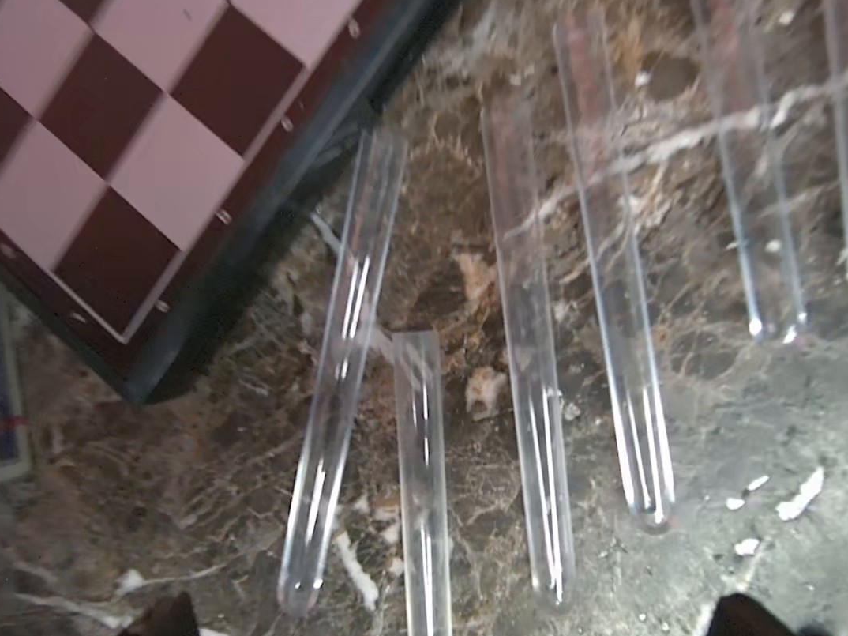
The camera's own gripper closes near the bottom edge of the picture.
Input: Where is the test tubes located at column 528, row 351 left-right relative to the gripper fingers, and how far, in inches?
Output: Right: 1.1 inches
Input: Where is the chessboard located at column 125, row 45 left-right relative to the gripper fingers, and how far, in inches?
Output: Left: 3.8 inches
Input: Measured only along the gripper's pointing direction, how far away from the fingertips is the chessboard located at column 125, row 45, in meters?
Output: 0.117 meters
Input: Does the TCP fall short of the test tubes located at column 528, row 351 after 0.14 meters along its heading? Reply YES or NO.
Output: NO
